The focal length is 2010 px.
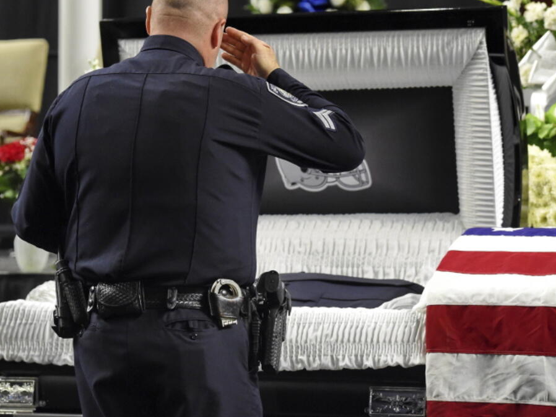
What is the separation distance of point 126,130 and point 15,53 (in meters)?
9.47

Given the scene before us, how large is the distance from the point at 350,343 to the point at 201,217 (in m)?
1.00

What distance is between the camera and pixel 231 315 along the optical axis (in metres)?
3.18

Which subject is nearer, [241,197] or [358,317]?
[241,197]

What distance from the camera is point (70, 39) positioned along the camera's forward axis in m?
11.2

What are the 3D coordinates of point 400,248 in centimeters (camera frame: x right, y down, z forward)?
(35, 11, 575)

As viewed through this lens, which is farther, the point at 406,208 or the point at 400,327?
the point at 406,208

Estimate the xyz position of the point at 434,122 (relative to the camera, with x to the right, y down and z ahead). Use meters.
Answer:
(0.46, -0.25, 5.85)

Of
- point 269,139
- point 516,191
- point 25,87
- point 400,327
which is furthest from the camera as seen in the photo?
point 25,87

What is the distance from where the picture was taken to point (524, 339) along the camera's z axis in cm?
377

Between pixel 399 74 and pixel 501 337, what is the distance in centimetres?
180

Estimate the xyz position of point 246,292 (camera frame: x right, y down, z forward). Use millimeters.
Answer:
(-53, 138, 3323)

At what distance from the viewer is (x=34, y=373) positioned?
438cm

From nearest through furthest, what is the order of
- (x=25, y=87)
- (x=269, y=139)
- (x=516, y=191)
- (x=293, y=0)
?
(x=269, y=139), (x=516, y=191), (x=293, y=0), (x=25, y=87)

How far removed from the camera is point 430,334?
3.90 meters

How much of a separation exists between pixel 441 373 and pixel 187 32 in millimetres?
896

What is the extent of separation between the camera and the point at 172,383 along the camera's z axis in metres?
3.11

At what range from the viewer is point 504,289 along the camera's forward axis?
3.85m

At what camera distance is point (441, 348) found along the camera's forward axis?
3870mm

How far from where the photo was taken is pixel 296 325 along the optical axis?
414cm

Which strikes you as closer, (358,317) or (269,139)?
(269,139)

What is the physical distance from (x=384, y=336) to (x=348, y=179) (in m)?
2.01

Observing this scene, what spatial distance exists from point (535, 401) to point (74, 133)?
41.6 inches
